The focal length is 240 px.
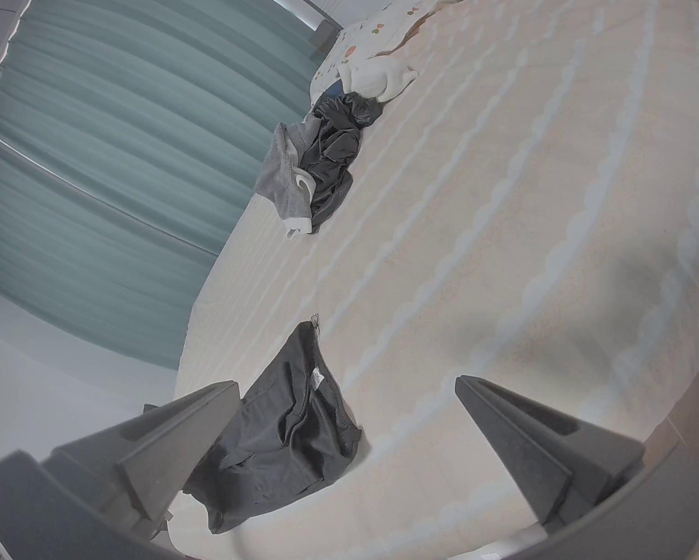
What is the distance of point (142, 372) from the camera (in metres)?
1.889

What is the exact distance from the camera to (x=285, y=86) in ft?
3.902

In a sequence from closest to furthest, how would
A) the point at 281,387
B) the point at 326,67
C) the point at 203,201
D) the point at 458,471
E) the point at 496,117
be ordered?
1. the point at 458,471
2. the point at 496,117
3. the point at 281,387
4. the point at 326,67
5. the point at 203,201

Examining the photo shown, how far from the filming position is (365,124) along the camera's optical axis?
43.9cm

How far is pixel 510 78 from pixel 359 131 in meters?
0.310

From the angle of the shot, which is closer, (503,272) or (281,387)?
(503,272)

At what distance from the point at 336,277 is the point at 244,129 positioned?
4.887ft

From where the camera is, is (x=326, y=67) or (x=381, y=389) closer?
(x=381, y=389)

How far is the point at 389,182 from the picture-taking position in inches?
12.24

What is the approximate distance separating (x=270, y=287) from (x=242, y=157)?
1.321m

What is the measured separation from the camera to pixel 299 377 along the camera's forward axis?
0.933ft

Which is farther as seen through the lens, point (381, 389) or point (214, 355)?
point (214, 355)

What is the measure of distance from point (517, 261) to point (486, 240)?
0.111ft

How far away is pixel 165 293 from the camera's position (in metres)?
1.707

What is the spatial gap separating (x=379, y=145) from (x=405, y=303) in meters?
0.291

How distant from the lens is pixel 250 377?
1.347 ft

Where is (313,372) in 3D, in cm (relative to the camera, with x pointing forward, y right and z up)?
(28.1, -4.4, -11.5)

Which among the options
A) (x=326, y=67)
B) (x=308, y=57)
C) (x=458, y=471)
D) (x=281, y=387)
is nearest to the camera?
(x=458, y=471)

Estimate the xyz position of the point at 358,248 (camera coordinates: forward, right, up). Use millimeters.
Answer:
(309, 12, 41)

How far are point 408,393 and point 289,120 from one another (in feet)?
5.462

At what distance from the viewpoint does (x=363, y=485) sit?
17.3 centimetres

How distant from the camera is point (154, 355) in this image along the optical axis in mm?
2005

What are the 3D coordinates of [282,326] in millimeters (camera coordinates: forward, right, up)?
(385, -112, -79)
